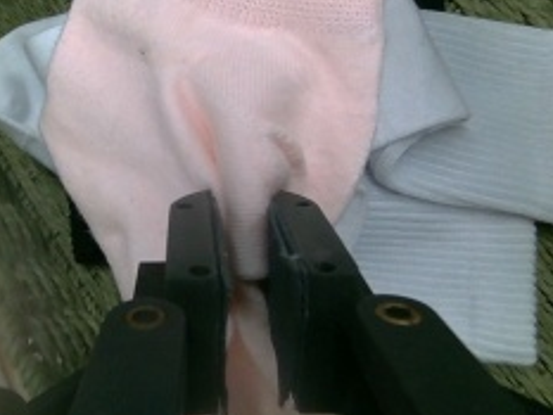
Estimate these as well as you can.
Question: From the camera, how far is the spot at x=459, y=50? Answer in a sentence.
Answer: From where the picture was taken, the spot at x=459, y=50 is about 195 mm away.

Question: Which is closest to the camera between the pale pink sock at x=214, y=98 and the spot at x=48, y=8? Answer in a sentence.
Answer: Checking the pale pink sock at x=214, y=98 against the spot at x=48, y=8, the one with less depth is the pale pink sock at x=214, y=98.

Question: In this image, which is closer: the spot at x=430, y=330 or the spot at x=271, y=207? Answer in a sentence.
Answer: In the depth comparison of the spot at x=430, y=330 and the spot at x=271, y=207, the closer one is the spot at x=430, y=330.

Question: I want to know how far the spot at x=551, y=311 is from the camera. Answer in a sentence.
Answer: From the viewpoint of this photo, the spot at x=551, y=311 is 196 mm away.

